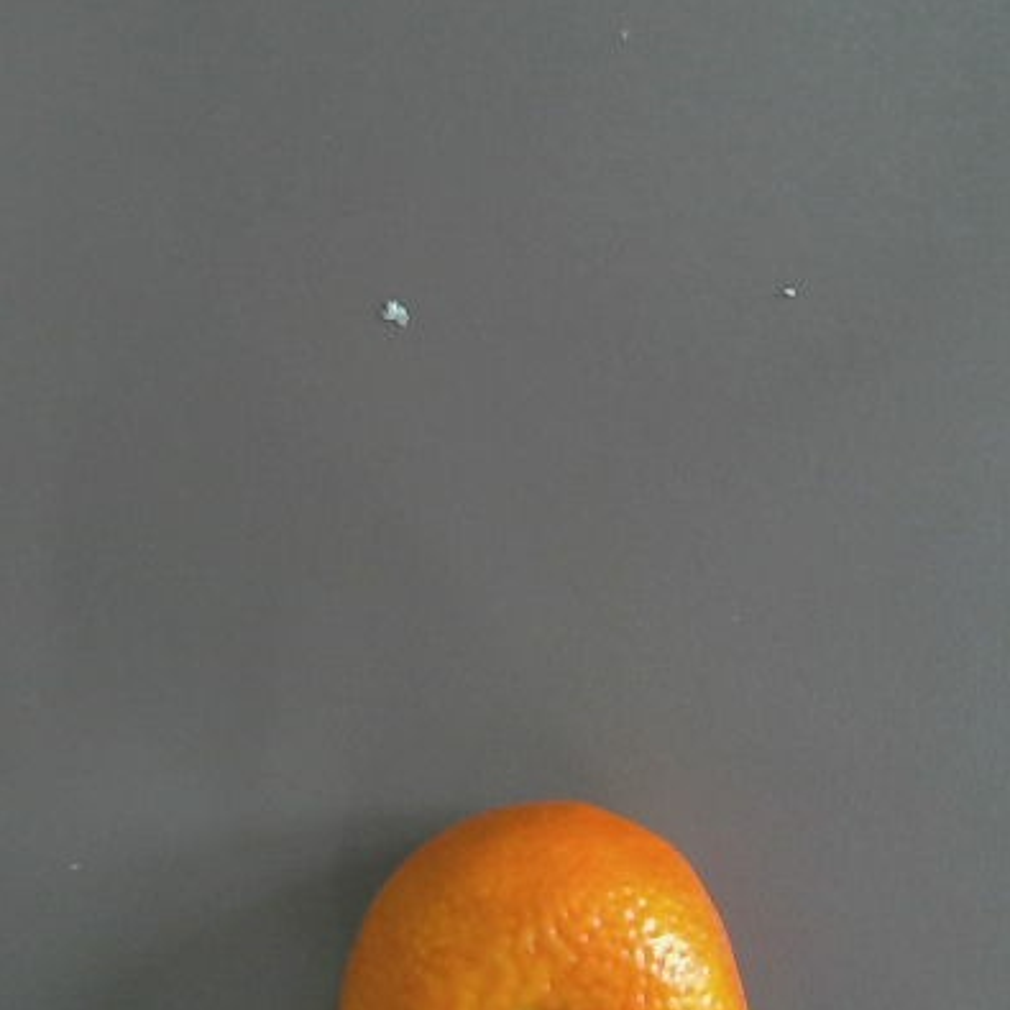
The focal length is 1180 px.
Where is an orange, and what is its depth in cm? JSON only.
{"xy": [545, 983], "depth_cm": 18.5}
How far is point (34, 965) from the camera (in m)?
0.250
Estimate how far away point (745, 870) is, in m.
0.239
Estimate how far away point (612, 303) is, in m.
0.254
